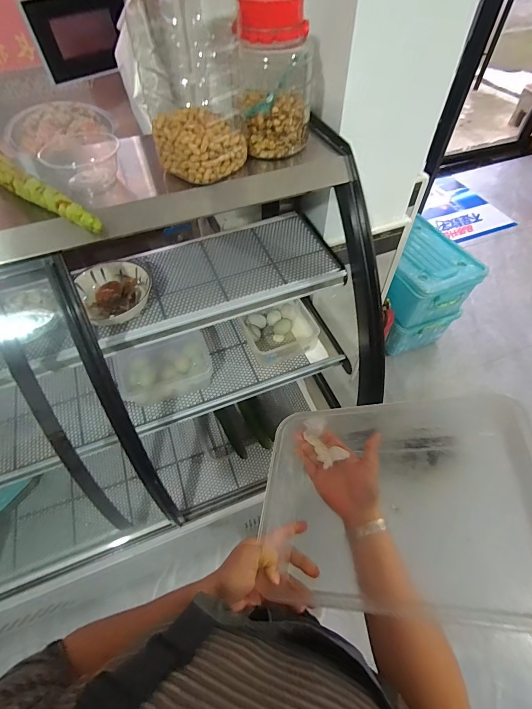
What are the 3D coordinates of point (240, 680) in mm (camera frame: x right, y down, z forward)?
(-21, 265, 287)

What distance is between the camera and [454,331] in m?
2.096

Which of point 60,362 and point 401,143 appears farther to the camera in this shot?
point 401,143

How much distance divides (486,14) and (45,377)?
6.708 feet

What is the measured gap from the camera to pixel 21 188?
609 mm

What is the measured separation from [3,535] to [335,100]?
1411 mm

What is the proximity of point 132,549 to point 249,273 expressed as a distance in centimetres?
82.2

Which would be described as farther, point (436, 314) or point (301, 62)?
point (436, 314)

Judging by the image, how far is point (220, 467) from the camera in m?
1.130

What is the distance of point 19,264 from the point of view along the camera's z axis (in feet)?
2.040

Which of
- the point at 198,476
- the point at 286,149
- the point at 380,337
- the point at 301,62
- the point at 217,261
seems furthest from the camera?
the point at 198,476

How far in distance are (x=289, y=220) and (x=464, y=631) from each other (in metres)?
1.557

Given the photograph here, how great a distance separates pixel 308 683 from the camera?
0.298m

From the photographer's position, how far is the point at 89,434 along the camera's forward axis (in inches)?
35.88

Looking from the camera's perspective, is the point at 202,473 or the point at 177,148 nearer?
the point at 177,148

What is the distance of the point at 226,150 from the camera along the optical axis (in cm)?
63.5

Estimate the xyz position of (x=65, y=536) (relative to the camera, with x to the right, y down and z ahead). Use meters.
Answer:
(-0.561, 0.511, 0.991)

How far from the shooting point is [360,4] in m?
0.613

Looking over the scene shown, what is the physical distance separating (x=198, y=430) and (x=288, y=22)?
1.032 meters

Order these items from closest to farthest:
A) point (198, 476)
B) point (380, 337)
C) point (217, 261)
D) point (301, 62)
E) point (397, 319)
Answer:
point (301, 62)
point (380, 337)
point (217, 261)
point (198, 476)
point (397, 319)

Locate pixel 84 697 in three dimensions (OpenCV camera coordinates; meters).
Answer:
(-0.121, 0.230, 0.236)

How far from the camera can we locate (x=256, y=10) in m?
0.569

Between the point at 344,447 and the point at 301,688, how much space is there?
11.27 inches
